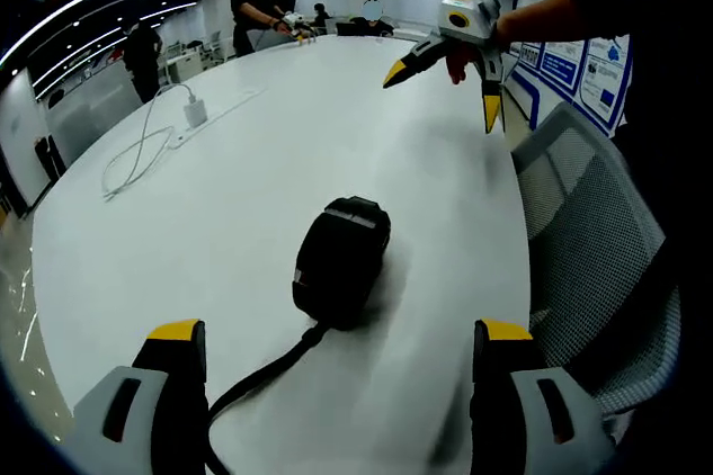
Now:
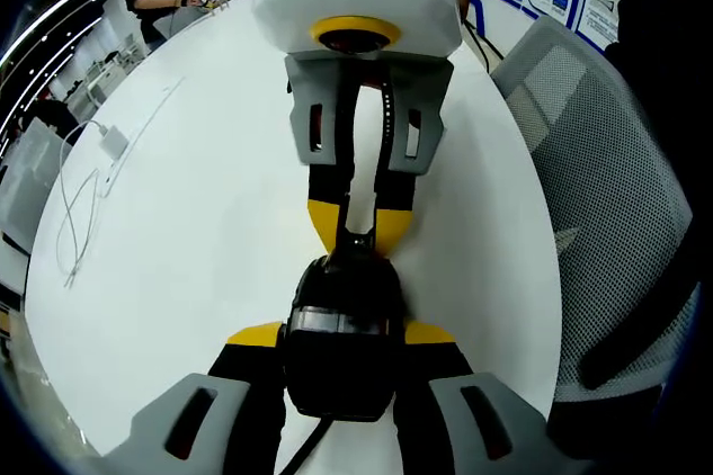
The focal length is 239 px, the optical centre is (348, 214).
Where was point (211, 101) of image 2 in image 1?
[289, 114]
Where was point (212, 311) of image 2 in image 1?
[244, 245]
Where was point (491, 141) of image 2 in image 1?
[495, 197]
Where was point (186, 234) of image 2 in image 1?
[244, 192]
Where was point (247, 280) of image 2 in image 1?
[282, 233]
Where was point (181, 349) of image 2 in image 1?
[202, 266]
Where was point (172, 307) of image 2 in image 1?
[210, 235]
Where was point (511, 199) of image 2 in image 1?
[499, 239]
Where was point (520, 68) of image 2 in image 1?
[538, 147]
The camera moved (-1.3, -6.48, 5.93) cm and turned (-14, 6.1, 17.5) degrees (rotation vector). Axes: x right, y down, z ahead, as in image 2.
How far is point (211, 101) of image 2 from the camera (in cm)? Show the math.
Same point in image 1: (289, 114)
Lens distortion: too large to triangulate
Depth by eye: about 28.6 cm
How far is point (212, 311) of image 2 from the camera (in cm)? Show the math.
Same point in image 1: (244, 245)
Lens distortion: too large to triangulate
Depth by eye: about 15.6 cm
